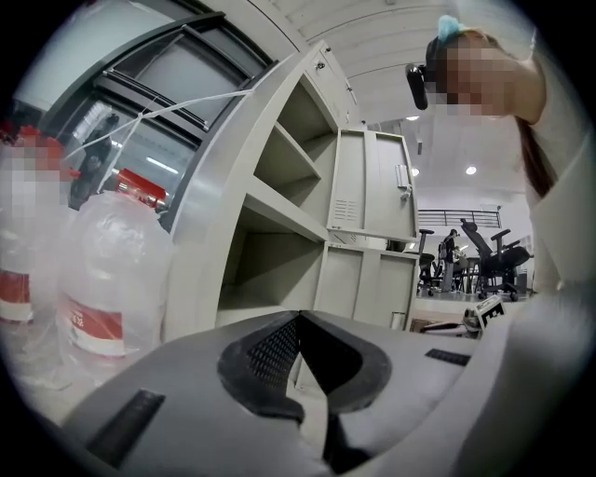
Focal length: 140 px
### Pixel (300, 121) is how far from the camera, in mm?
469 mm

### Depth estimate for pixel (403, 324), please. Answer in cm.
27.4 cm

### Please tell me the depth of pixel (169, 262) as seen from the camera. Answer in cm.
23.9 cm

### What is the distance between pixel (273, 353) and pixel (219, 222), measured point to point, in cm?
14.2 cm

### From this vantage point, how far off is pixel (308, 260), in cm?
39.9 cm

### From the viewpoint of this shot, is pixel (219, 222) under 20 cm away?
Yes

